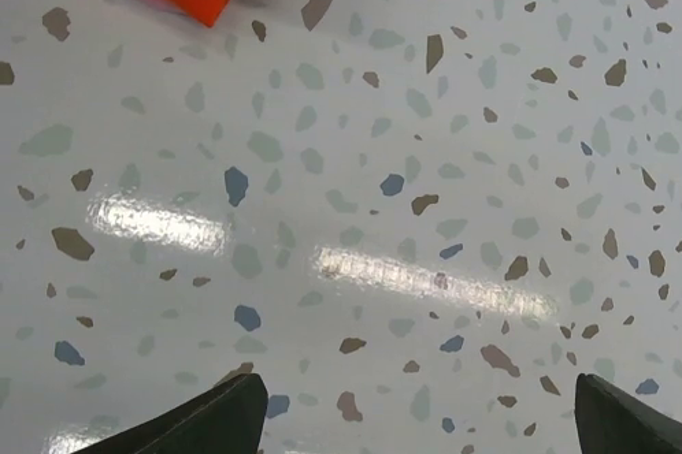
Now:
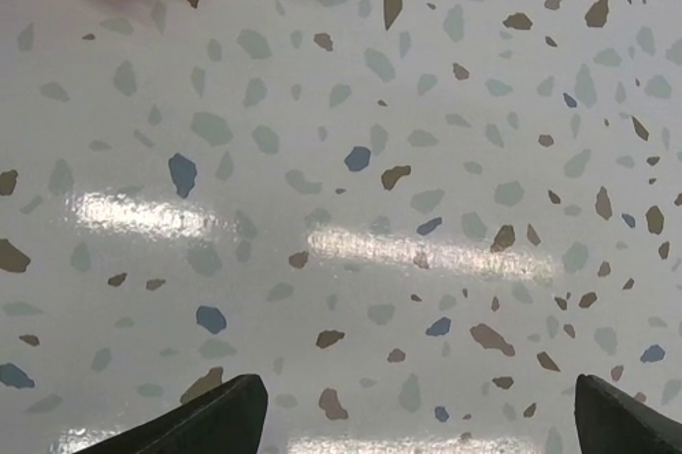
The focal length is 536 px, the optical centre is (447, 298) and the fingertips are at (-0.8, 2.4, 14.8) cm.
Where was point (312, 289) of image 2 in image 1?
[341, 299]
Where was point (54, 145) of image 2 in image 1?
[127, 151]
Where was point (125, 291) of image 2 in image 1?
[173, 286]
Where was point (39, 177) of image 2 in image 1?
[110, 177]
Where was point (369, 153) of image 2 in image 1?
[402, 181]
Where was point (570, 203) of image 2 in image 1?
[580, 241]
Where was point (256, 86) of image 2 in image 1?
[308, 113]
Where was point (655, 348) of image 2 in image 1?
[650, 381]
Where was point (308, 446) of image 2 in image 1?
[324, 444]
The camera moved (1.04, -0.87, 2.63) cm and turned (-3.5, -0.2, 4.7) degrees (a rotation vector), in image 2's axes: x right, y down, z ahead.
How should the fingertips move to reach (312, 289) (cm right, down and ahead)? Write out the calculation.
In image 1: (341, 299)
Lens distortion: small
Corrected for the turn = (341, 299) rotated by (3.5, 0.2, -4.7) degrees = (342, 275)
Shift in x = 342 - 312 = 30 px
Pixels from centre = 342 - 447 = -105 px
Depth = (focal length * move right - pixels from centre * move ahead) / shift = (536 * 1.04 - (-105) * 2.63) / 30 = (557.44 - (-276.15)) / 30 = 833.59 / 30 = 27.8 cm
Right of the camera = (x - centre x) * depth / focal length = (312 - 447) * 27.8 / 536 = -7.0 cm
Down from the camera = (y - centre y) * depth / focal length = (289 - 298) * 27.8 / 536 = -0.5 cm
Offset = (right, down, depth) - fingertips = (-7.0, -0.5, 27.8) - (-0.8, 2.4, 14.8) = (-6.2, -2.9, 13.0) cm
Would closing now pinch that exact spot? no
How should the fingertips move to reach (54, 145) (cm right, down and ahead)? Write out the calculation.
In image 1: (127, 151)
Lens distortion: small
Corrected for the turn = (127, 151) rotated by (3.5, 0.2, -4.7) degrees = (112, 143)
Shift in x = 112 - 54 = 58 px
Pixels from centre = 112 - 447 = -335 px
Depth = (focal length * move right - pixels from centre * move ahead) / shift = (536 * 1.04 - (-335) * 2.63) / 58 = (557.44 - (-881.05)) / 58 = 1438.49 / 58 = 24.8 cm
Right of the camera ≈ -18.5 cm
Down from the camera ≈ -7.2 cm
Offset = (right, down, depth) - fingertips = (-18.5, -7.2, 24.8) - (-0.8, 2.4, 14.8) = (-17.7, -9.6, 10.0) cm
Would closing now pinch that exact spot? no
